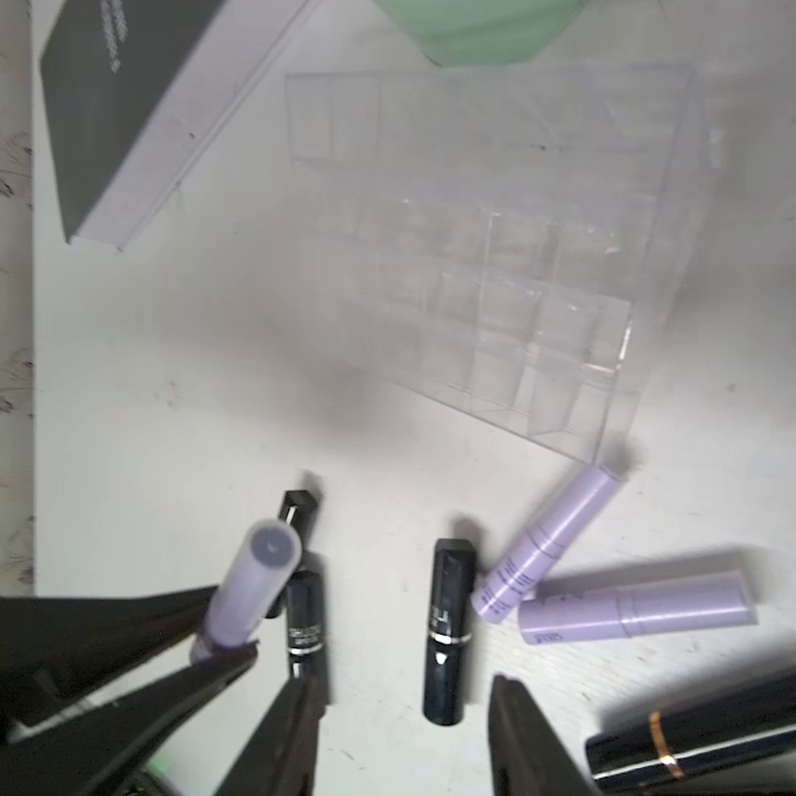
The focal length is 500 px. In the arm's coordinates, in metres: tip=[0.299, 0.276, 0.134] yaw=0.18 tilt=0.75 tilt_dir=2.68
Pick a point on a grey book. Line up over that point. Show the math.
Grey book: pixel (159, 50)
Where the gripper would land: (592, 548)
Offset right in the picture: about -0.249 m
Offset up in the picture: about 0.251 m
Picture right, in the arm's axes = (cos(yaw), sin(yaw)) = (cos(0.18), sin(0.18)) = (0.984, 0.179)
Picture up, in the arm's axes = (-sin(yaw), cos(yaw)) = (-0.179, 0.984)
Move = offset right * picture right + offset up * picture up = -0.249 * (0.984, 0.179) + 0.251 * (-0.179, 0.984) = (-0.290, 0.202) m
Goal = tip + move = (0.299, 0.276) + (-0.290, 0.202) = (0.009, 0.478) m
Distance to move = sqrt((-0.290)^2 + 0.202^2) = 0.353 m
Lined up to begin with (within 0.02 m)? 0.353 >= 0.02, so no
